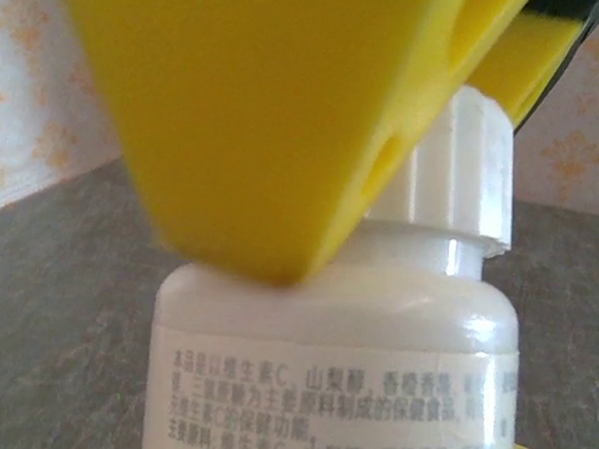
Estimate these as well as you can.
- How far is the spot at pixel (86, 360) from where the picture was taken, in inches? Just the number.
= 13.3
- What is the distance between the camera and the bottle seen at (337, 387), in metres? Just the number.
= 0.049
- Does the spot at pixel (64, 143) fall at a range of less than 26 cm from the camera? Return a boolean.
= false
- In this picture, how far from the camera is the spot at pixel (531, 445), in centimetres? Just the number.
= 27.9
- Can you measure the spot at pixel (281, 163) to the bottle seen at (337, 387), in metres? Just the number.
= 0.021
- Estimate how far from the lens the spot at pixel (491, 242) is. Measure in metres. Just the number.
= 0.062
